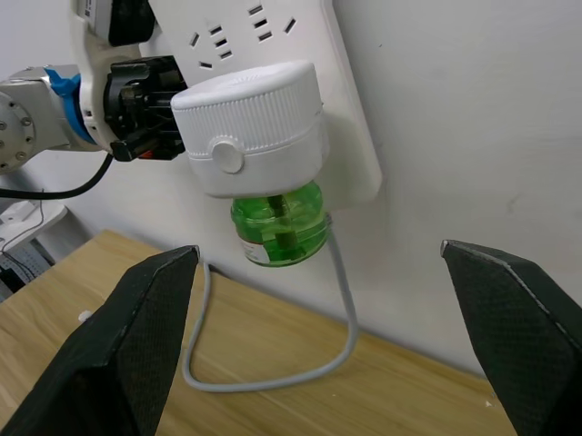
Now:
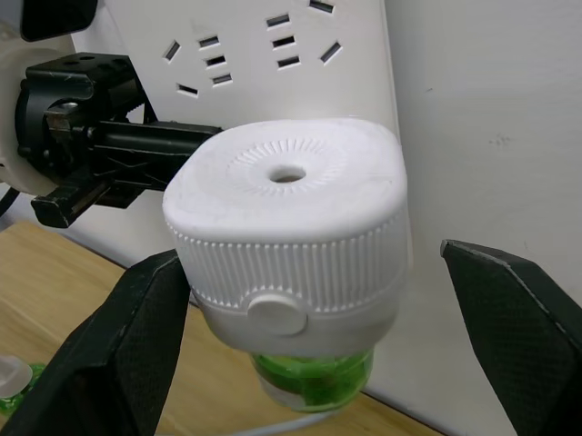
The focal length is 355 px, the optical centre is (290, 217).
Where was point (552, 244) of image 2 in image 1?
[498, 145]
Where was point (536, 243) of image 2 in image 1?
[487, 147]
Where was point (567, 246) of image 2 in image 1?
[509, 143]
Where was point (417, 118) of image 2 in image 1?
[375, 60]
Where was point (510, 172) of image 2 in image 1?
[450, 88]
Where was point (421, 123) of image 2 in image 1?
[378, 63]
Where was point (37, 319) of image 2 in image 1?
hidden
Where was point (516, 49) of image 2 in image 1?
out of view
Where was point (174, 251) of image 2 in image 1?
on the gripper
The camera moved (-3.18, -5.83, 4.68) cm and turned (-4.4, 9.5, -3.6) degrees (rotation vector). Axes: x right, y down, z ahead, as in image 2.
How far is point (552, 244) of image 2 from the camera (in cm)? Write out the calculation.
Match in image 1: (498, 145)
Lens distortion: small
Corrected for the turn = (498, 145) rotated by (4.4, -9.5, 3.6) degrees = (433, 134)
Disparity in x = 433 - 552 = -119 px
Pixels from centre = 433 - 290 = 143 px
Depth = (focal length · move right - pixels from centre · move ahead) / disparity = (355 · (-3.18) - 143 · 4.68) / (-119) = (-1128.9 - 669.24) / (-119) = -1798.14 / (-119) = 15.1 cm
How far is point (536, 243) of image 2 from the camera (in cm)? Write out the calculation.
Match in image 1: (487, 147)
Lens distortion: small
Corrected for the turn = (487, 147) rotated by (4.4, -9.5, 3.6) degrees = (423, 135)
Disparity in x = 423 - 536 = -113 px
Pixels from centre = 423 - 290 = 133 px
Depth = (focal length · move right - pixels from centre · move ahead) / disparity = (355 · (-3.18) - 133 · 4.68) / (-113) = (-1128.9 - 622.44) / (-113) = -1751.34 / (-113) = 15.5 cm
